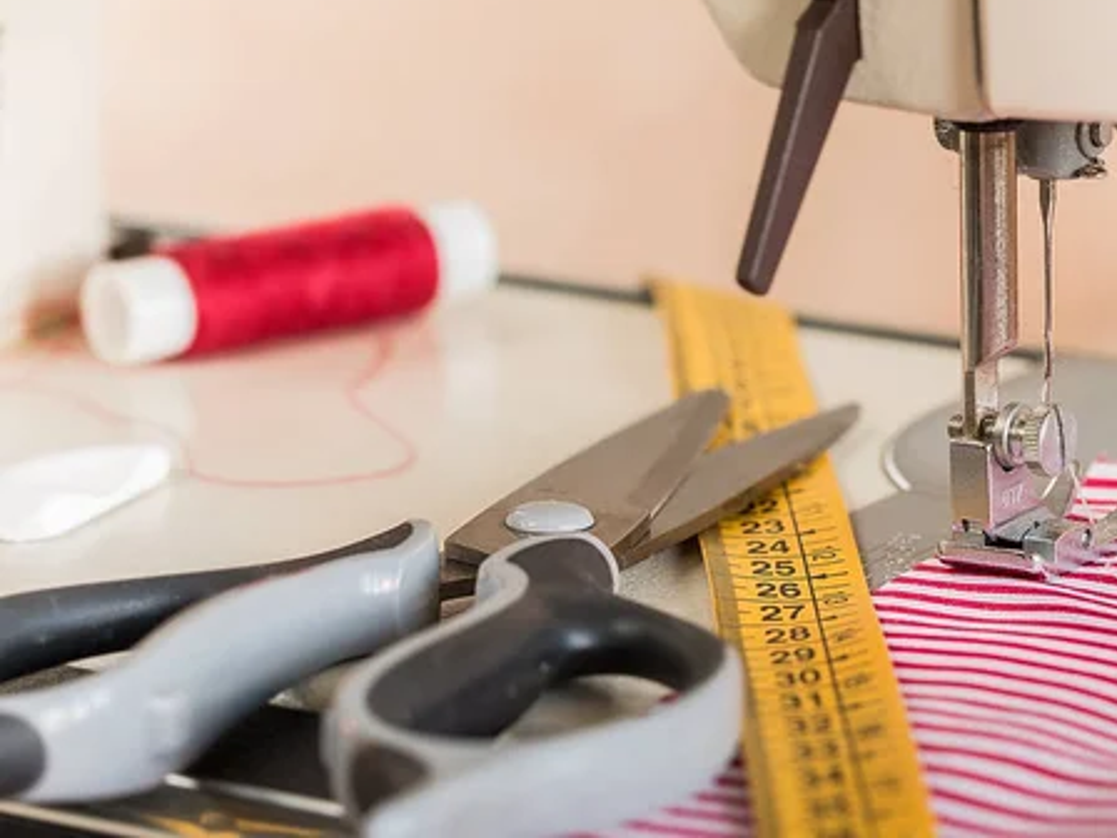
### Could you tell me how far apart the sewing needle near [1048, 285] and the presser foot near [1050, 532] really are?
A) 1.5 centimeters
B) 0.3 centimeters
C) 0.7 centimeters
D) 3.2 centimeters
D

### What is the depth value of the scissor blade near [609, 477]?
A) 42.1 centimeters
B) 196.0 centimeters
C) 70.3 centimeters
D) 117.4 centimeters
A

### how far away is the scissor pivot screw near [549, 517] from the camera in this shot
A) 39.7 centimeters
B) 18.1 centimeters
A

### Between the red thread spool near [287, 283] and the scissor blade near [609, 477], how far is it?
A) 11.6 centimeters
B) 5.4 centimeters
A

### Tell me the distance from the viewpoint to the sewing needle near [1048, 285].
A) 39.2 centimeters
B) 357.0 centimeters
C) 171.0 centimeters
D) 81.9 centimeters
A

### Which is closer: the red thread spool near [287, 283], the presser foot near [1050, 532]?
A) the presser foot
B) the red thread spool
A

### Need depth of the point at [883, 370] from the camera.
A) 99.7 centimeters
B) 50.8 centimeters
B

